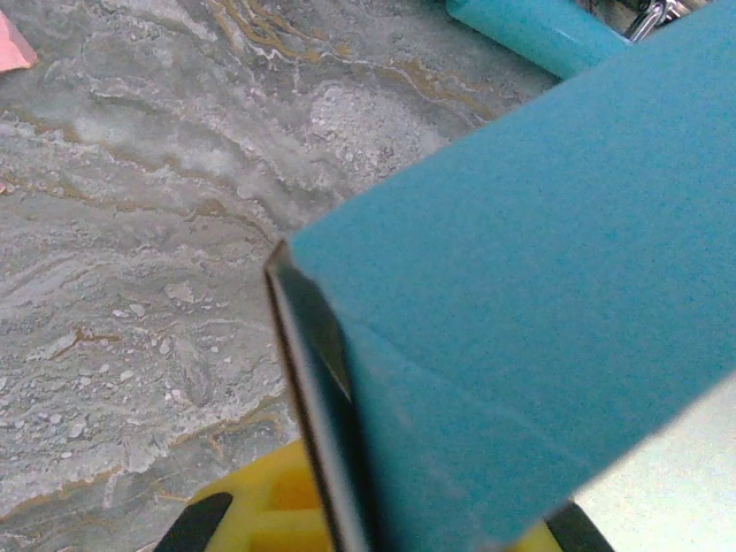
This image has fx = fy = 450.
Q: From this vantage point, how far off is pixel (536, 38)? Use a full sentence.
A: In this image, the depth of pixel (536, 38) is roughly 22.9 centimetres.
Q: What's the distance from my viewpoint to pixel (225, 499)? Use a full sentence.
A: From where the picture was taken, pixel (225, 499) is about 6.2 centimetres away.
Q: Who's closer to the camera, pixel (588, 38) or pixel (79, 290)? Use a full sentence.
A: Depth-wise, of pixel (588, 38) and pixel (79, 290), the nearer is pixel (79, 290).
